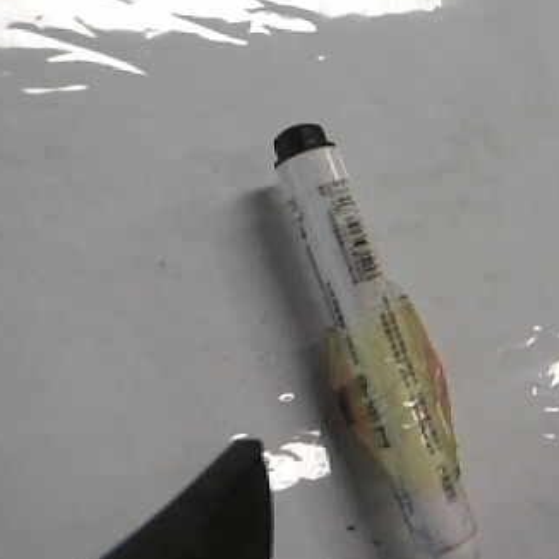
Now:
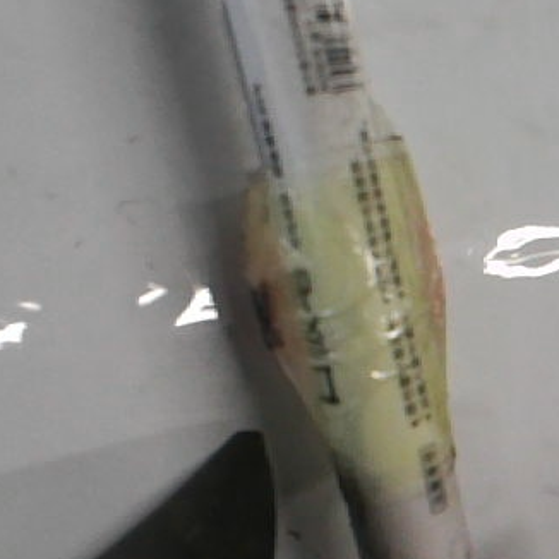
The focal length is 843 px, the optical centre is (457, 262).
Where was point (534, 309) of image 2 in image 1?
[509, 388]
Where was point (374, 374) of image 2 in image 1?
[405, 426]
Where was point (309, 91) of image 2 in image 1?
[355, 282]
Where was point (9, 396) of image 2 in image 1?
hidden
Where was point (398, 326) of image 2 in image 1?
[416, 398]
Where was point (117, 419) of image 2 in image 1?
[269, 478]
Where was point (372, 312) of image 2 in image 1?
[401, 392]
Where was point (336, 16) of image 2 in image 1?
[363, 241]
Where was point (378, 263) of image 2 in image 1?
[400, 365]
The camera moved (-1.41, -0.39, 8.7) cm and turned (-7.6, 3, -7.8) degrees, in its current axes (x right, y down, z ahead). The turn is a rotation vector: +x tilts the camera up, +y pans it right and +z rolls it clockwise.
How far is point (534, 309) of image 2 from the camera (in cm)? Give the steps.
In image 1: (509, 388)
Lens distortion: small
Corrected for the turn = (509, 388) rotated by (7.6, -3, 7.8) degrees = (455, 278)
Disparity in x = 455 − 534 = -79 px
Pixels from centre = 455 − 457 = -2 px
Depth = (focal length × move right − pixels from centre × move ahead) ÷ disparity = (843 × (-1.41) − (-2) × 8.7) ÷ (-79) = (-1188.63 − (-17.4)) ÷ (-79) = -1171.23 ÷ (-79) = 14.8 cm
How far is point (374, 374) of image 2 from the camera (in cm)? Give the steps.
In image 1: (405, 426)
Lens distortion: small
Corrected for the turn = (405, 426) rotated by (7.6, -3, 7.8) degrees = (348, 302)
Disparity in y = 302 − 374 = -72 px
Pixels from centre = 302 − 262 = 40 px
Depth = (focal length × move down − pixels from centre × move ahead) ÷ disparity = (843 × (-0.39) − 40 × 8.7) ÷ (-72) = (-328.77 − 348) ÷ (-72) = -676.77 ÷ (-72) = 9.4 cm
